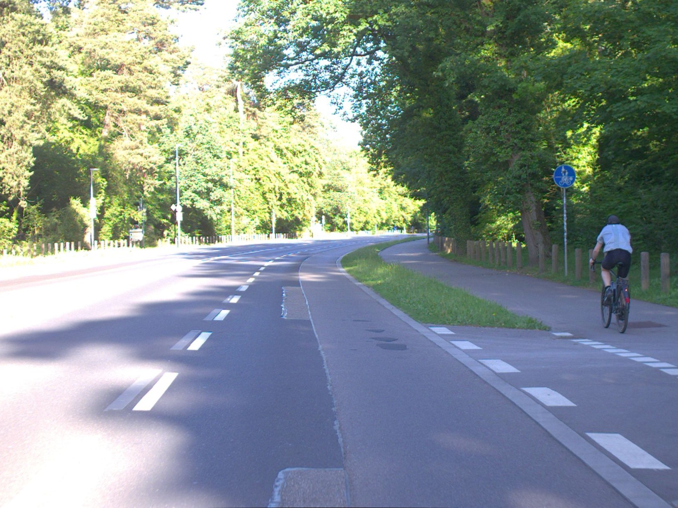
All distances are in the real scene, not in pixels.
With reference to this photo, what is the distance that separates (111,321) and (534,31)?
21.9m

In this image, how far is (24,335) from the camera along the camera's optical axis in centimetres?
2043

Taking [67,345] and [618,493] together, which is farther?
[67,345]

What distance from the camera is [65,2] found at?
65947mm

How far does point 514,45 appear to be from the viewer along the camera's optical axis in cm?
4261

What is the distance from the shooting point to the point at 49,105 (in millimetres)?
68619

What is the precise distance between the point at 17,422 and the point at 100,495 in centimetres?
312

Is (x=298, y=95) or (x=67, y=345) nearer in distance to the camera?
(x=67, y=345)

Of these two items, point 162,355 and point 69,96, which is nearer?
point 162,355

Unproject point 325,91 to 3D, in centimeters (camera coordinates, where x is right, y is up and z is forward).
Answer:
(-57, 698, 6273)

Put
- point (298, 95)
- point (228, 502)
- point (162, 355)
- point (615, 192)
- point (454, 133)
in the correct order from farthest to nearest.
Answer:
point (298, 95), point (454, 133), point (615, 192), point (162, 355), point (228, 502)

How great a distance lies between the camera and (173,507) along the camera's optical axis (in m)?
8.01

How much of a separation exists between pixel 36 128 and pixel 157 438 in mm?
56045

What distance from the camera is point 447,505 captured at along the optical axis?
804 centimetres

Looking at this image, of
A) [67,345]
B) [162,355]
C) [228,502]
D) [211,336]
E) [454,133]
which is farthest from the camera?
[454,133]

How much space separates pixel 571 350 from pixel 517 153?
24854mm

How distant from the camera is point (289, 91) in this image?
63.3m

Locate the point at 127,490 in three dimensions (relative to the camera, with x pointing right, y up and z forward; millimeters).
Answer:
(-1258, -1395, 8627)

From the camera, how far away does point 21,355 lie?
17033 mm

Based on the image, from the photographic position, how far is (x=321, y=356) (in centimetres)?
1730

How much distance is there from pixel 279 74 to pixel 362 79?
161 inches

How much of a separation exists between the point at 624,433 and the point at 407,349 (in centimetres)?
773

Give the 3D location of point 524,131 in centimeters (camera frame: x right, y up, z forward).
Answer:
(540, 357, 4242)
